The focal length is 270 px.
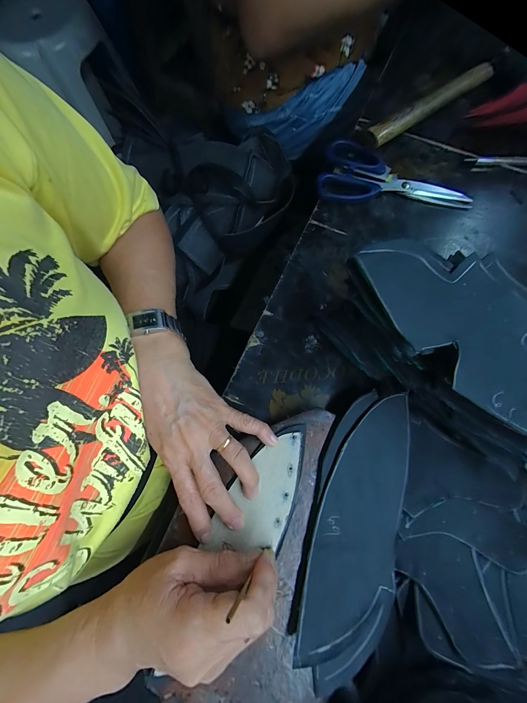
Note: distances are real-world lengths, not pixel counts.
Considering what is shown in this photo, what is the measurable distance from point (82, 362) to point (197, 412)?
9.3 cm

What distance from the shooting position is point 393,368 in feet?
0.830

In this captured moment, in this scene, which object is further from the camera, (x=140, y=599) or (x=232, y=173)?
(x=232, y=173)

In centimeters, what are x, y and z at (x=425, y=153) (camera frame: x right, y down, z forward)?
(20.3, -24.8, 33.5)

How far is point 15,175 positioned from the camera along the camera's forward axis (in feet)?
0.511

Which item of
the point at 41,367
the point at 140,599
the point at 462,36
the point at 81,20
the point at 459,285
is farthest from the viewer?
the point at 81,20

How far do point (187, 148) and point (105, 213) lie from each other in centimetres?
26.2

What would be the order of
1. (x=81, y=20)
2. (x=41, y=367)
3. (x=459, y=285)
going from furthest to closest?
(x=81, y=20) → (x=459, y=285) → (x=41, y=367)

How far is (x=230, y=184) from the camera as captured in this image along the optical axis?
39.6 cm

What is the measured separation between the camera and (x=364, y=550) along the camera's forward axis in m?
0.225

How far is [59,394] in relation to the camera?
0.163m

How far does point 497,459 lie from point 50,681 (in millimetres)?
364

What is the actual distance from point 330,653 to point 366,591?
0.051 metres

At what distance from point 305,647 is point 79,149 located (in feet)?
1.431

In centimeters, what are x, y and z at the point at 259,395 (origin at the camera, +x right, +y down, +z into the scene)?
(-0.4, 4.8, 28.9)

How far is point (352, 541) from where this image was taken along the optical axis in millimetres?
227

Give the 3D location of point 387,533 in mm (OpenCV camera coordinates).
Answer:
(106, 155, 228)

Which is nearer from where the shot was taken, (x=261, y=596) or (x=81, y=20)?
(x=261, y=596)

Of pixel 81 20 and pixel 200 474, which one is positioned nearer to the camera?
pixel 200 474

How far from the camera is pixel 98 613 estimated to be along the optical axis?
18.9 cm

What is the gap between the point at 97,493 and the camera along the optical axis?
0.218 metres

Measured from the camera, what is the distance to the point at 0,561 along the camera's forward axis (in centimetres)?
14.8

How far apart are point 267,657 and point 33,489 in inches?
9.04
